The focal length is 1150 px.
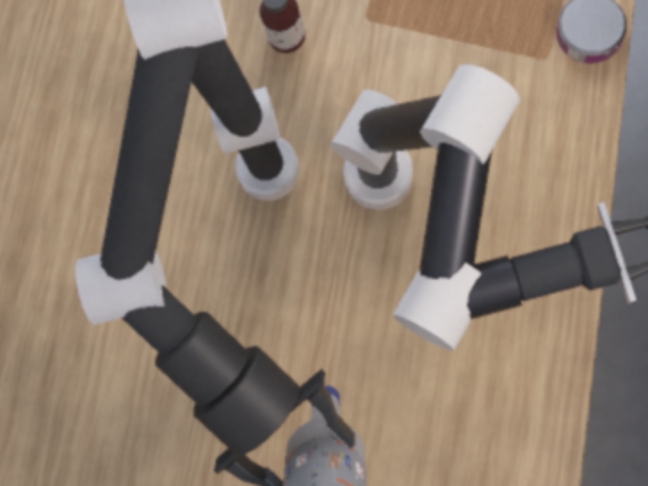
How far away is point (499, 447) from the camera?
135.3 cm

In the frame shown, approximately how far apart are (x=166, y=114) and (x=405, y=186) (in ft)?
1.83

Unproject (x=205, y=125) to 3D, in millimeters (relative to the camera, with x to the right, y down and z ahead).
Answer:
(-153, -152, 1484)

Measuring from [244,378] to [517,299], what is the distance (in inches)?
10.18

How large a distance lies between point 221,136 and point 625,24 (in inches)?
21.39

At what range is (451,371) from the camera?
1379mm

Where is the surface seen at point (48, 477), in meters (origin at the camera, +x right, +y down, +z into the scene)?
(-0.330, 0.281, 1.395)

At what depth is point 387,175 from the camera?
136.2cm

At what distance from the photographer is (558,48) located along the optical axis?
1.46 meters

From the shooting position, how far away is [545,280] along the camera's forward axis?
3.448 ft

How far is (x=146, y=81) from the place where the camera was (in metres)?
0.88

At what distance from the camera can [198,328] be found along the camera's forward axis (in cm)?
100.5

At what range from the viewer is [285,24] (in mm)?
1416

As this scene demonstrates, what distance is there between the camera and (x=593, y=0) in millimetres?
1435

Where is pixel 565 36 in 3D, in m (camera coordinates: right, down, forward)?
(0.302, -0.258, 1.428)
